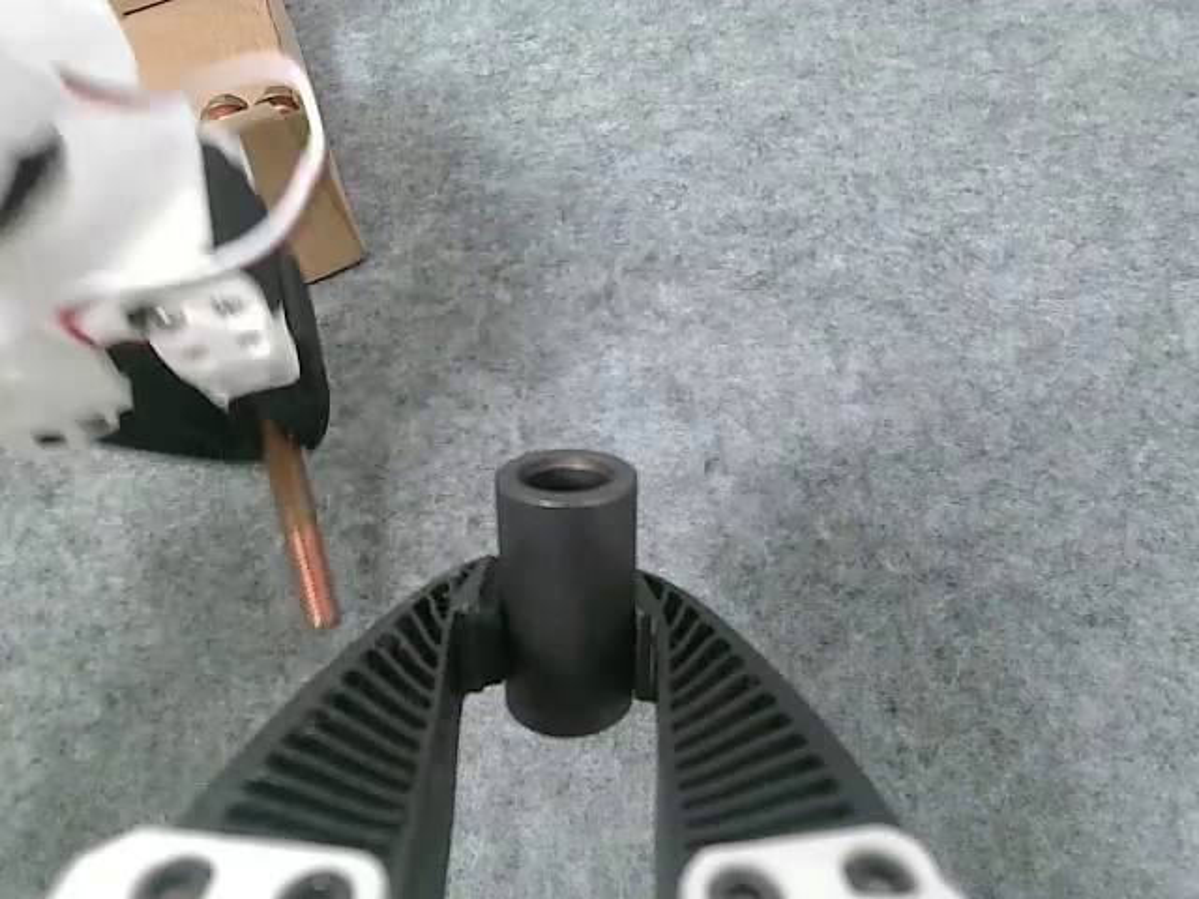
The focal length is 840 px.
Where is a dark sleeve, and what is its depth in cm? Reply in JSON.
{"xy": [566, 534], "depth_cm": 11.3}
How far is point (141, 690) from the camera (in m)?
0.238
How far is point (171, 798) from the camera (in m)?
0.224
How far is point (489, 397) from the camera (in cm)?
26.8
